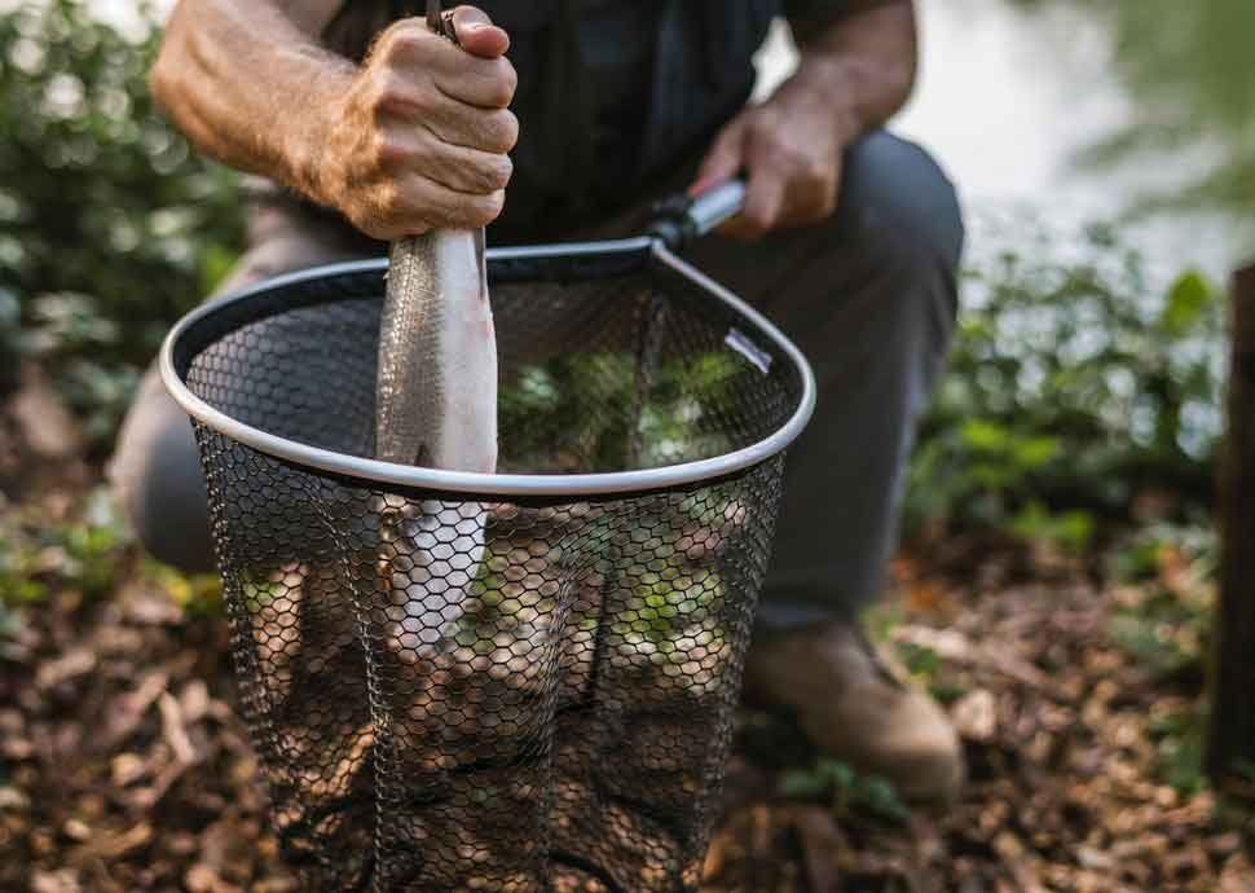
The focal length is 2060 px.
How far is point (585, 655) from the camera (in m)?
1.234
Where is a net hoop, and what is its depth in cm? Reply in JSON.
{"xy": [502, 480], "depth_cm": 105.6}
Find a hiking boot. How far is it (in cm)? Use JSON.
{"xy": [859, 708], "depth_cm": 164.0}
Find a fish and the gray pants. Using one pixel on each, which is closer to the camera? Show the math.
Fish: at (434, 423), depth ≈ 117.5 cm
Gray pants: at (797, 281), depth ≈ 161.8 cm
Comparison: 117.5 < 161.8
Answer: fish
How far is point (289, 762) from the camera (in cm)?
124.5
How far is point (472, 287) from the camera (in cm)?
116.5
